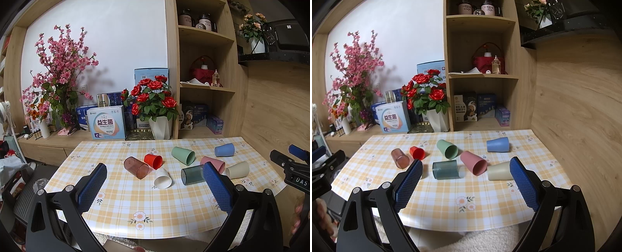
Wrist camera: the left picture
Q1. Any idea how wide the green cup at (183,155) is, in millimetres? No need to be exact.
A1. Roughly 67mm.

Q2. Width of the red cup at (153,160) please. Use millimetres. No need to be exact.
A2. Just about 56mm.

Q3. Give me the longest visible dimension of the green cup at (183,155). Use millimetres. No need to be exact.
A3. Looks like 124mm.

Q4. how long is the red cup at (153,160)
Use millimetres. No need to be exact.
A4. Approximately 89mm.

